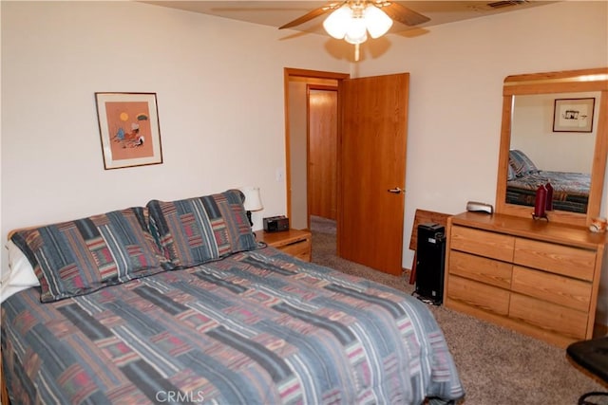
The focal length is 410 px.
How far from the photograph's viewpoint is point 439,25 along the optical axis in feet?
12.3

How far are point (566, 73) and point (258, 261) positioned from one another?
8.64 feet

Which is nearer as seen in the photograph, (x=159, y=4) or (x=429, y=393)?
(x=429, y=393)

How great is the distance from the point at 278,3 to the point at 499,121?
80.3 inches

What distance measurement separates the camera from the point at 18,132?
100 inches

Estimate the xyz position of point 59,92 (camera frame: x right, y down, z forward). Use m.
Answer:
(-1.59, -0.72, 2.67)

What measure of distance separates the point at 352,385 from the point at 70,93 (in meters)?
2.50

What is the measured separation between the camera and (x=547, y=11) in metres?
3.08

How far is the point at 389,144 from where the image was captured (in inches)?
161

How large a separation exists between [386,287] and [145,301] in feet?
4.37

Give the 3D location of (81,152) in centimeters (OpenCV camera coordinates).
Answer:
(-152, -34, 280)

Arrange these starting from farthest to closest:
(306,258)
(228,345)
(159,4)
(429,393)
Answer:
(306,258) → (159,4) → (429,393) → (228,345)

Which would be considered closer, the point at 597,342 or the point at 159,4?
the point at 597,342

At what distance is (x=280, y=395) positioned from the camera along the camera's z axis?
5.02 ft

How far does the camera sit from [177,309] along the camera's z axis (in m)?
2.11

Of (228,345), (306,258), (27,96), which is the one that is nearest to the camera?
(228,345)

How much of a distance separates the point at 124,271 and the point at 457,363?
221 cm

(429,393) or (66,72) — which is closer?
(429,393)

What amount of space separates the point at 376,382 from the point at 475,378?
106 cm

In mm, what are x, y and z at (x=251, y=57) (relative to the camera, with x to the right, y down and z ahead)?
(-466, -1284, 3617)

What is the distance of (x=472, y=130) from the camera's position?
3.64 metres

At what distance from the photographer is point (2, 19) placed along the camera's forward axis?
95.4 inches

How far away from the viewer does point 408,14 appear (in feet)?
6.93
